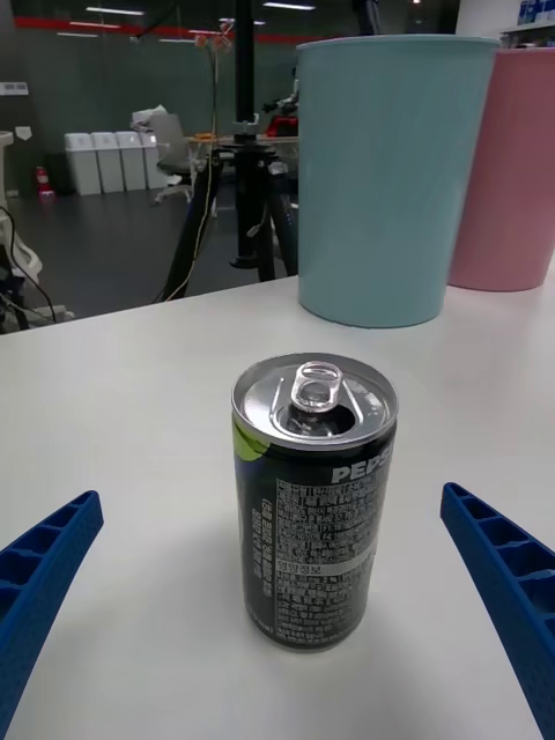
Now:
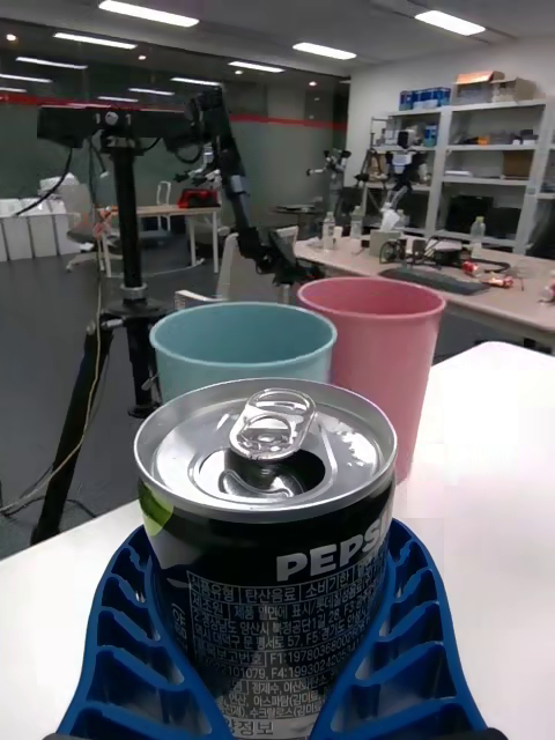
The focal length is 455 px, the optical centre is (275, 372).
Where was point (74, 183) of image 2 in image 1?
[164, 114]
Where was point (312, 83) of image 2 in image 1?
[416, 1]
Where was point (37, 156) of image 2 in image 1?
[130, 88]
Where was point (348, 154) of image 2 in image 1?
hidden
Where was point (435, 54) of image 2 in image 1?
out of view
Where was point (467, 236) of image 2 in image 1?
out of view
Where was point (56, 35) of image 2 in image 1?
out of view
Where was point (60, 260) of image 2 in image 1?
[149, 193]
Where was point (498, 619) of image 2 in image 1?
out of view
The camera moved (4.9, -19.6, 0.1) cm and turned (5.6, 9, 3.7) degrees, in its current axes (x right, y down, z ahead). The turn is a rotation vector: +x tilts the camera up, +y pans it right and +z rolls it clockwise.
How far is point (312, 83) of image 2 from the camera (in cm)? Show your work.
Match in image 1: (416, 1)
Lens distortion: small
With the camera's turn undone = (416, 1) rotated by (-5.6, -9, -3.7) degrees = (314, 74)
Disparity in y = 74 - 83 = -9 px, too small to triangulate
Depth by eye ≈ 724.1 cm
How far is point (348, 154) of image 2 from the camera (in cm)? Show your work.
Match in image 1: hidden, so can't triangulate
Depth by eye ≈ 737.1 cm
